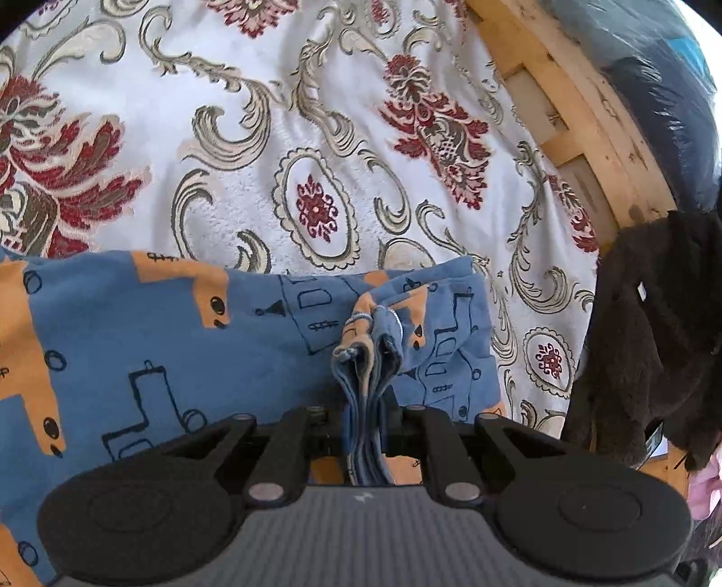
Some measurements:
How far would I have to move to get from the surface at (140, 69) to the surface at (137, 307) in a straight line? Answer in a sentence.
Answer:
The 3D distance between the surface at (140, 69) and the surface at (137, 307) comes to 18.2 cm.
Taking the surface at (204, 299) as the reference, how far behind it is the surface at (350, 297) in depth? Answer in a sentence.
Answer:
Relative to the surface at (204, 299), the surface at (350, 297) is further back by 4.5 cm.
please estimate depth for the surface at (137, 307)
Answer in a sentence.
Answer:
The depth of the surface at (137, 307) is 11.6 cm.
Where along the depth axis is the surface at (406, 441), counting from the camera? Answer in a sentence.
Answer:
The depth at the surface at (406, 441) is 9.3 cm.
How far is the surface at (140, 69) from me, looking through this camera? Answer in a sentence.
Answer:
The picture puts the surface at (140, 69) at a depth of 14.7 cm.
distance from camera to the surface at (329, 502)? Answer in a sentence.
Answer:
The surface at (329, 502) sits 5.9 cm from the camera.
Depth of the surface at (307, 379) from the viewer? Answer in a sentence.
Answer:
In this image, the depth of the surface at (307, 379) is roughly 16.0 cm.
